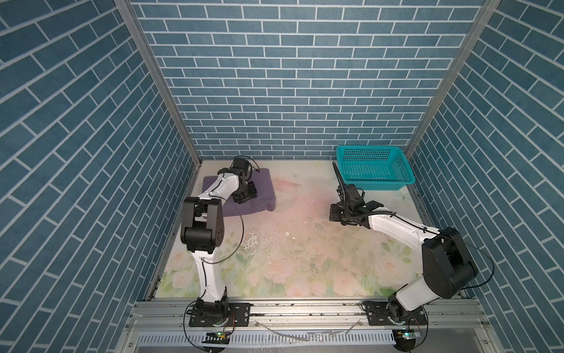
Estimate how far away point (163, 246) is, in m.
0.952
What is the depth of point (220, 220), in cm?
56.2
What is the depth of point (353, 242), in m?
0.930
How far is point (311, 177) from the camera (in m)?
1.162
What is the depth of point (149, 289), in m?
0.850
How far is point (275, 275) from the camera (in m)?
0.841
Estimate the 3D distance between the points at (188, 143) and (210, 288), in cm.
79.6
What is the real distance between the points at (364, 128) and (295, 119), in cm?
35.8
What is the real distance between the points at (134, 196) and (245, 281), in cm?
50.9
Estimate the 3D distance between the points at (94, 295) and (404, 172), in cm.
127.4
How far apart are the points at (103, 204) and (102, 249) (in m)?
0.134
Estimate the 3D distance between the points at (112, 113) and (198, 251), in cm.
51.5
